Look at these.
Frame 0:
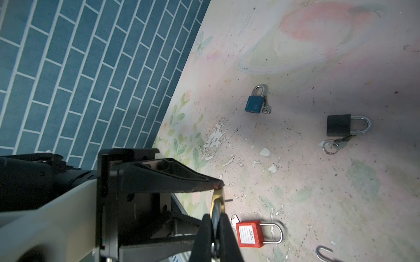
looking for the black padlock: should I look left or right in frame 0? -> Right
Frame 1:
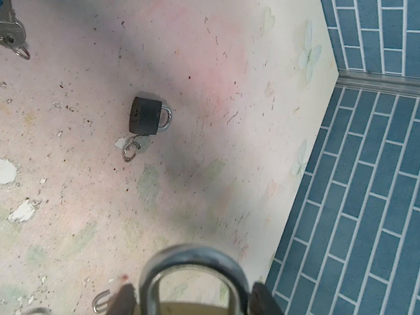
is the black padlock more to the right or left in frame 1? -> Left
